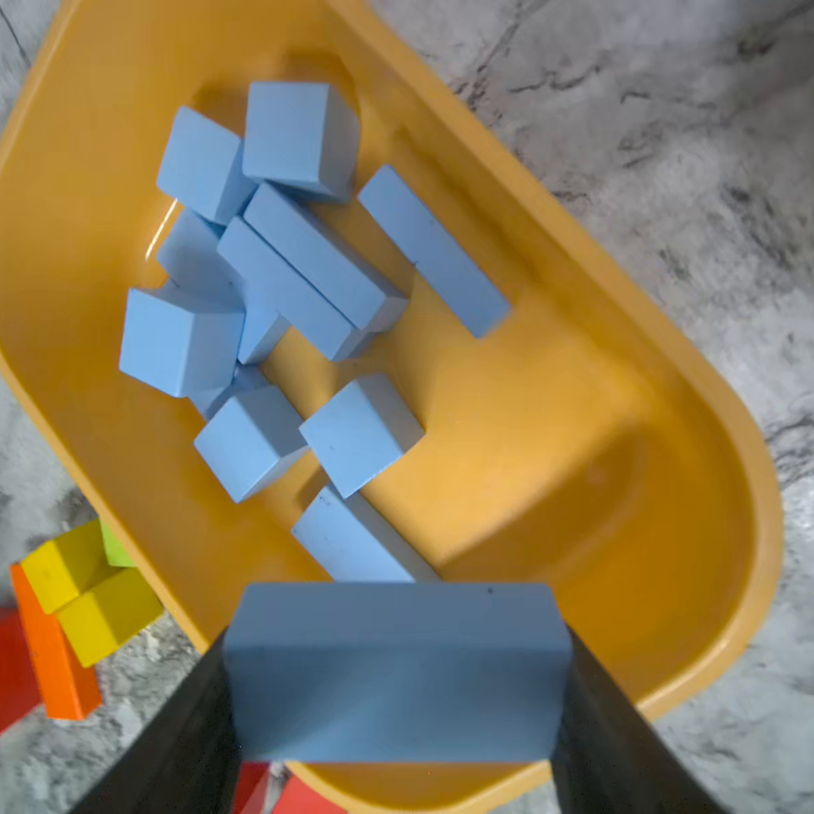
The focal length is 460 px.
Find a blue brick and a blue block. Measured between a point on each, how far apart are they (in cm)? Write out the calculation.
Blue brick: at (323, 258), depth ≈ 15.9 cm
Blue block: at (386, 196), depth ≈ 15.2 cm
Offset in the image plane ≈ 2.8 cm
Depth offset = 15.9 - 15.2 = 0.7 cm
Distance = √(offset in the image plane² + depth offset²) = √(2.8² + 0.7²) = 2.9 cm
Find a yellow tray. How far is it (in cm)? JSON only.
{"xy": [585, 476], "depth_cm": 16.7}
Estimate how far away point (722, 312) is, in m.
0.151
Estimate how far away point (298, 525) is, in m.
0.192
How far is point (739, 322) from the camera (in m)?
0.150
